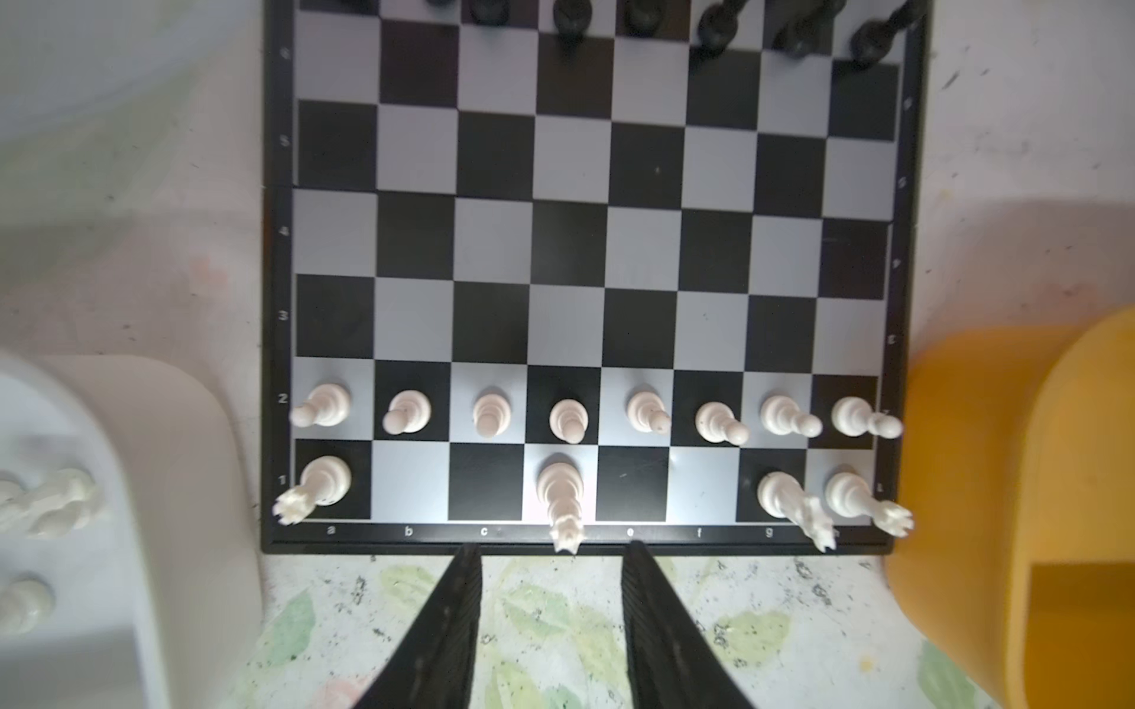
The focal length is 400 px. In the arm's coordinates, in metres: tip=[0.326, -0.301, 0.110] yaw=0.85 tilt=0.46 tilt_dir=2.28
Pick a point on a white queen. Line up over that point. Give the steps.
White queen: pixel (560, 491)
Going straight down, the gripper lands at: (537, 468)
Offset right in the image ≈ 0.009 m
Offset up in the image ≈ -0.006 m
Image right, in the arm's axes = (cos(yaw), sin(yaw)) = (cos(0.85), sin(0.85)) = (0.660, 0.751)
Image up, in the arm's axes = (-sin(yaw), cos(yaw)) = (-0.751, 0.660)
Move = offset right · image right + offset up · image up = 0.009 · (0.660, 0.751) + (-0.006) · (-0.751, 0.660) = (0.010, 0.003) m
Target = tip + move = (0.326, -0.301) + (0.010, 0.003) = (0.336, -0.298) m
Distance to move = √(0.010² + 0.003²) = 0.010 m
Lined up already (within 0.02 m)? 0.010 < 0.02, so yes
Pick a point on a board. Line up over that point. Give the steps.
Board: pixel (571, 246)
Going straight down, the gripper lands at: (537, 468)
Offset right in the image ≈ 0.015 m
Offset up in the image ≈ 0.088 m
Image right, in the arm's axes = (cos(yaw), sin(yaw)) = (cos(0.85), sin(0.85)) = (0.660, 0.751)
Image up, in the arm's axes = (-sin(yaw), cos(yaw)) = (-0.751, 0.660)
Move = offset right · image right + offset up · image up = 0.015 · (0.660, 0.751) + 0.088 · (-0.751, 0.660) = (-0.056, 0.069) m
Target = tip + move = (0.326, -0.301) + (-0.056, 0.069) = (0.270, -0.232) m
Distance to move = √((-0.056)² + 0.069²) = 0.089 m
Lined up already (within 0.02 m)? 0.089 ≥ 0.02, so no
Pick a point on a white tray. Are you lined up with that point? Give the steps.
White tray: pixel (154, 491)
Going straight down, the gripper lands at: (537, 468)
Offset right in the image ≈ -0.122 m
Offset up in the image ≈ 0.007 m, after correcting for the viewing angle (in raw pixels, the point is below the landing spot)
Image right, in the arm's axes = (cos(yaw), sin(yaw)) = (cos(0.85), sin(0.85)) = (0.660, 0.751)
Image up, in the arm's axes = (-sin(yaw), cos(yaw)) = (-0.751, 0.660)
Move = offset right · image right + offset up · image up = -0.122 · (0.660, 0.751) + 0.007 · (-0.751, 0.660) = (-0.086, -0.087) m
Target = tip + move = (0.326, -0.301) + (-0.086, -0.087) = (0.240, -0.388) m
Distance to move = √((-0.086)² + (-0.087)²) = 0.122 m
Lined up (within 0.02 m)? 0.122 ≥ 0.02, so no
